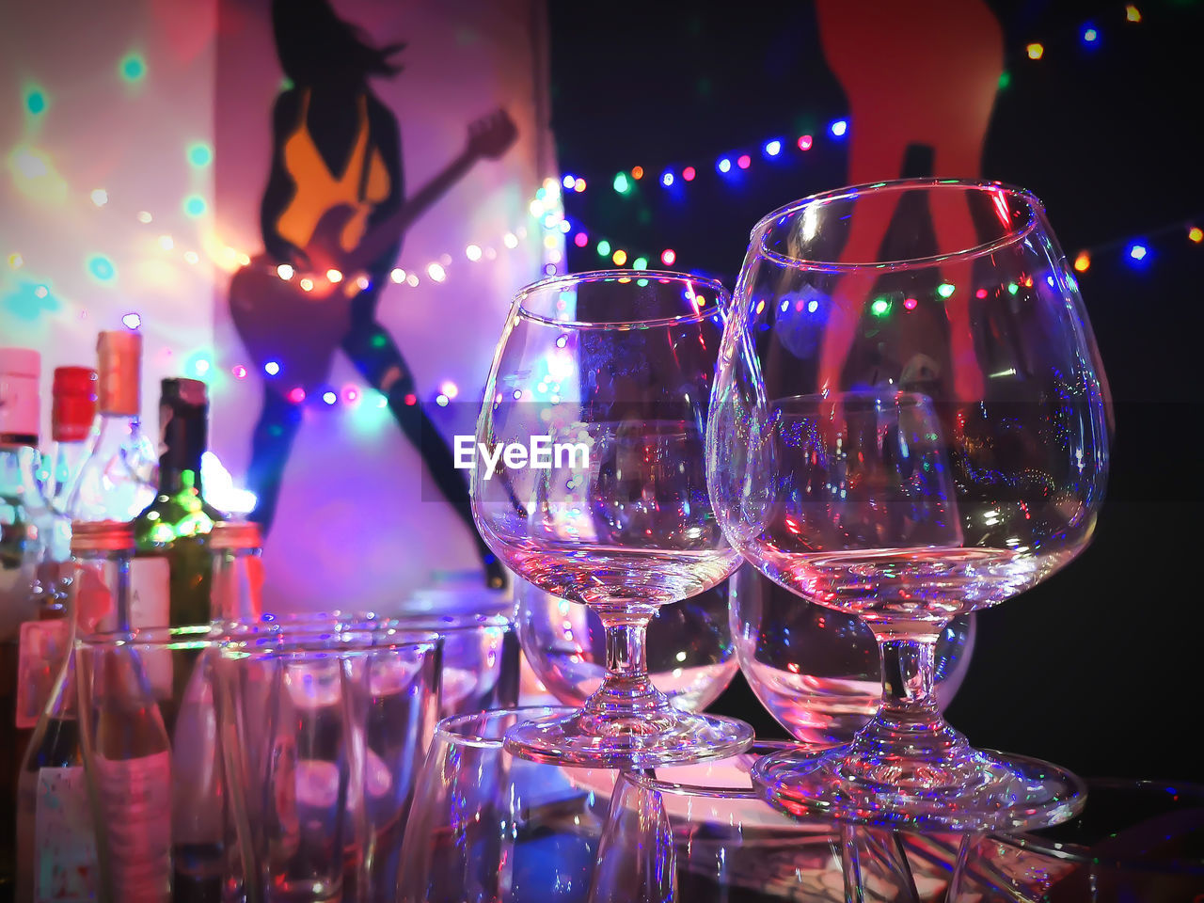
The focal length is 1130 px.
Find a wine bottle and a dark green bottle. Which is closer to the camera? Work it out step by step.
Wine bottle: at (121, 472), depth ≈ 76.6 cm
Dark green bottle: at (182, 503), depth ≈ 67.4 cm
Comparison: 67.4 < 76.6
Closer: dark green bottle
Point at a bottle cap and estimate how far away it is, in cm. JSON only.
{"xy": [183, 422], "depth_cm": 67.2}
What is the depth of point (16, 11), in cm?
95.5
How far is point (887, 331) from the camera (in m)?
0.349
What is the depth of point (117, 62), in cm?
106.5
